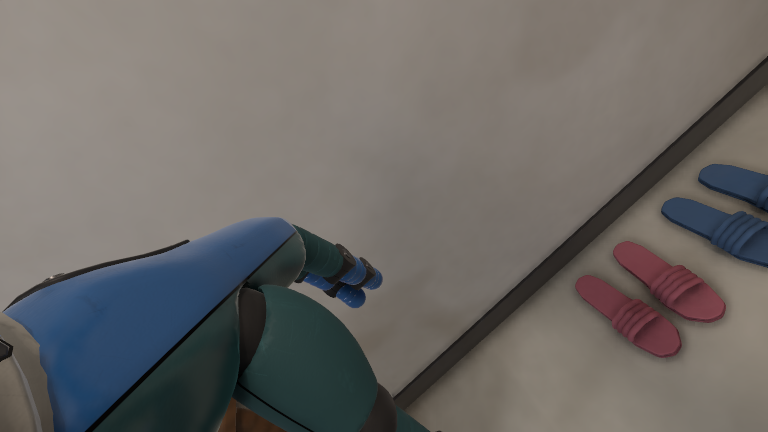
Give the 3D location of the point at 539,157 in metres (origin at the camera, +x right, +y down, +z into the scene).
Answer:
(0.354, -0.133, 0.742)

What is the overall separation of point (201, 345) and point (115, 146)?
1.744 ft

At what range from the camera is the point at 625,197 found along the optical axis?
3.014ft

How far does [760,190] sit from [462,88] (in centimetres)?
78.1

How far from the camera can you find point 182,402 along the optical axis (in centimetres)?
5.5

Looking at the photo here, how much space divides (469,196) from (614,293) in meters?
0.492

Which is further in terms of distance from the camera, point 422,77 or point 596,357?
point 596,357

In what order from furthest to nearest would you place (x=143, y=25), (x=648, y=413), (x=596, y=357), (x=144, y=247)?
(x=596, y=357)
(x=648, y=413)
(x=144, y=247)
(x=143, y=25)

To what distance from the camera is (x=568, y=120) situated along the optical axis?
2.355ft

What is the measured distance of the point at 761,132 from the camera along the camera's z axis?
841 millimetres

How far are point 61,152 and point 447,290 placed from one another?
2.588ft

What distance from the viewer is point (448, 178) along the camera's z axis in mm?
681

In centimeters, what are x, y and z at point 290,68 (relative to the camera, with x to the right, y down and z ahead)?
(-13.8, -21.7, 47.9)

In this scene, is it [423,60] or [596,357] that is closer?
[423,60]

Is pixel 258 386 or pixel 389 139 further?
pixel 389 139

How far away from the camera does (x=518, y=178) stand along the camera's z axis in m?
0.752

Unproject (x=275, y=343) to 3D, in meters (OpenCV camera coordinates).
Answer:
(-0.025, 0.030, 0.076)

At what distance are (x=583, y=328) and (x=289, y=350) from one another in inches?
39.62

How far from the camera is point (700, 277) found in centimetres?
77.2

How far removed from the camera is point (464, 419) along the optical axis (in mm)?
946

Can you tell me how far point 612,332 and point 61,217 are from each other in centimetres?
114.3

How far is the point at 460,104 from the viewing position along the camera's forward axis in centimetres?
60.6

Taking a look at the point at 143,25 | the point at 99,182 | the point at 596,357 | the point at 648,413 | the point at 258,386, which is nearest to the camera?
the point at 258,386
